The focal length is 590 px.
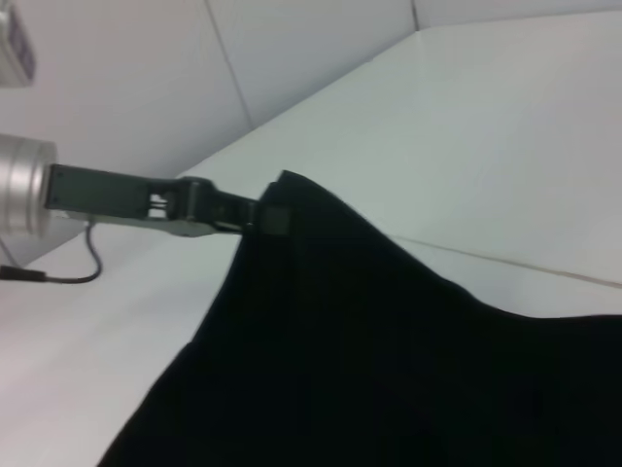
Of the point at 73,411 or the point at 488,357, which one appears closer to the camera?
the point at 488,357

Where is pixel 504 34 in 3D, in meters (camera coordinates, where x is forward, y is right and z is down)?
(0.906, 0.287, -0.306)

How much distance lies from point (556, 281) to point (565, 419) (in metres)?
0.118

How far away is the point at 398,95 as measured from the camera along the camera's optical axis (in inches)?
32.18

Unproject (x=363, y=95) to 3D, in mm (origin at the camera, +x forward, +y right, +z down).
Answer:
(869, 70, -205)

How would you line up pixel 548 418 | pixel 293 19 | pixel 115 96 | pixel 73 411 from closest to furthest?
pixel 548 418 < pixel 73 411 < pixel 115 96 < pixel 293 19

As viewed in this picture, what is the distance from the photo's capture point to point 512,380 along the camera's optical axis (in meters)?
0.328

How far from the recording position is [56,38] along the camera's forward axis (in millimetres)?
721

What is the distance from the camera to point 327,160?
700 millimetres

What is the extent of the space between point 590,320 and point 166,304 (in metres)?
0.340

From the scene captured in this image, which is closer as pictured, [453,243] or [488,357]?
[488,357]

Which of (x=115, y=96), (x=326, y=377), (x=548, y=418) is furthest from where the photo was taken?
(x=115, y=96)

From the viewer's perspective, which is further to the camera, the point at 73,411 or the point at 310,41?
the point at 310,41

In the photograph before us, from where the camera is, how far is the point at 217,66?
85.9 cm

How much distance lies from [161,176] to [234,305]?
1.440 feet

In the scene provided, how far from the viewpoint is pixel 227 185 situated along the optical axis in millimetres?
726

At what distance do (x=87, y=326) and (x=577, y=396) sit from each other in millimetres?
406

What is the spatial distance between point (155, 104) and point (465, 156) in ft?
1.456

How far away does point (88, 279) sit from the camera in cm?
61.1

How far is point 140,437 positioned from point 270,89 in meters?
0.662

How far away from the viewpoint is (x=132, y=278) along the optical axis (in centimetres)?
58.5

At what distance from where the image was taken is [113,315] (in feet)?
1.747

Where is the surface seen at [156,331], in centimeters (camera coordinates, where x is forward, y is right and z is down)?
(48.8, -13.2, 7.9)
